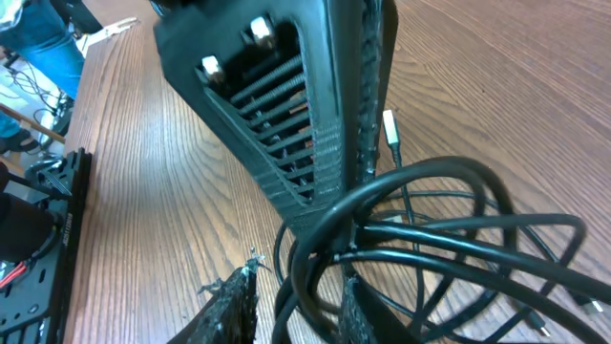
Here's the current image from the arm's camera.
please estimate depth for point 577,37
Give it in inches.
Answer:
14.3
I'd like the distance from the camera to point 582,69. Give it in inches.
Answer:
13.2
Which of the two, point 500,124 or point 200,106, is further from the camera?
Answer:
point 500,124
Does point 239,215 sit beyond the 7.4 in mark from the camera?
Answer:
Yes.
